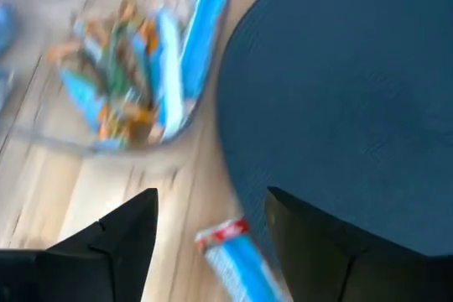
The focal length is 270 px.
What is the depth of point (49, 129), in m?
0.242
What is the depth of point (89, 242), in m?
0.064
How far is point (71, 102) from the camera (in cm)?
24.8
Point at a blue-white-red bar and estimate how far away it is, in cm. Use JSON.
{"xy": [241, 260], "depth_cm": 19.9}
